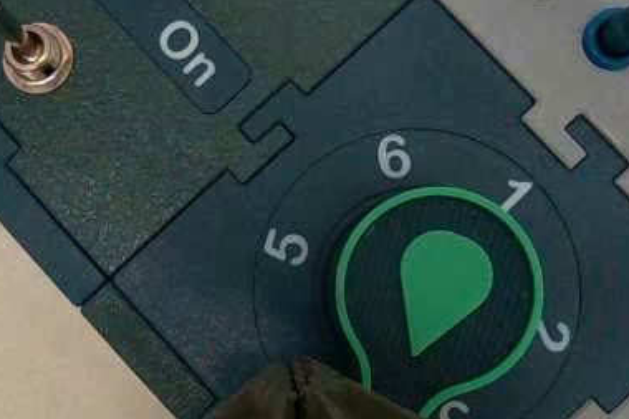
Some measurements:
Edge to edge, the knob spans 0.041 meters.
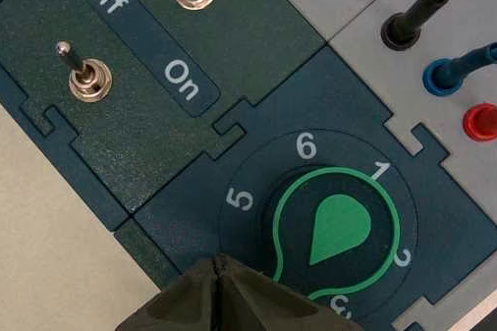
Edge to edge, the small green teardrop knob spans 0.041 meters.
